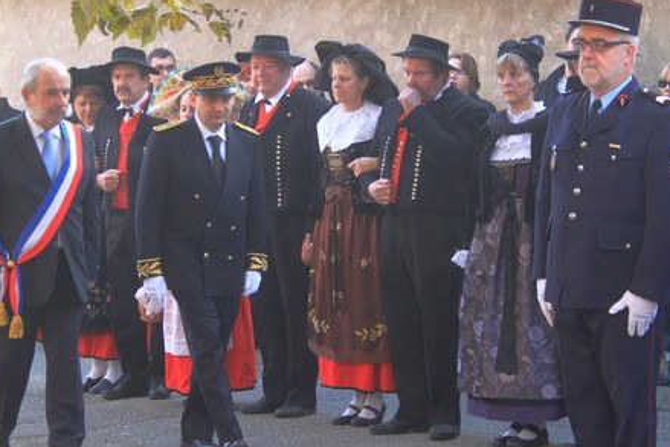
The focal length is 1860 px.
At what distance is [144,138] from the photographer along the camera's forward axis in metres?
11.5

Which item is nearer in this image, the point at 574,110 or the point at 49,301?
the point at 574,110

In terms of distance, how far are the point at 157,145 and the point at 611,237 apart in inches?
119

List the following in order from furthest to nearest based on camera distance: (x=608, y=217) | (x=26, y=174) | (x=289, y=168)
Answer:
(x=289, y=168) → (x=26, y=174) → (x=608, y=217)

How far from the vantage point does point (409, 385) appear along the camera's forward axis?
10.1 meters

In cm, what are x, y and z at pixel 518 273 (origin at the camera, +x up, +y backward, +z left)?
(-25, -941, -93)

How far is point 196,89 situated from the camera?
30.8ft

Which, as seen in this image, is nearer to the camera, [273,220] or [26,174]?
[26,174]

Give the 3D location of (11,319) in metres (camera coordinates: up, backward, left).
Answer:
(-0.46, -8.86, 1.54)

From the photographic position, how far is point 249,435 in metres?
10.1

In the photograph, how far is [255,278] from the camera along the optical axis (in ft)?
30.9

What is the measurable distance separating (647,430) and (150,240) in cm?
307

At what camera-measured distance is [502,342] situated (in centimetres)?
939

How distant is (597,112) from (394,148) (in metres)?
2.89

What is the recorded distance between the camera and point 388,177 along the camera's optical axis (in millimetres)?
10058

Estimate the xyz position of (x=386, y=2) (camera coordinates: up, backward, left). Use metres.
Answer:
(1.69, -14.17, -0.40)

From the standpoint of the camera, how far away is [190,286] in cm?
914

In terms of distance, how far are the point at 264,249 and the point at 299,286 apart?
4.86 ft

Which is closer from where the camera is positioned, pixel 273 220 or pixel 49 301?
pixel 49 301

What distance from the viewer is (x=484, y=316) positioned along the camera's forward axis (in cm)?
953

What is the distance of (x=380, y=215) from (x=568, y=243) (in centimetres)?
319

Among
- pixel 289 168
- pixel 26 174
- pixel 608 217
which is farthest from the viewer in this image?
pixel 289 168

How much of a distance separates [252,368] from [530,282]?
1.55 m
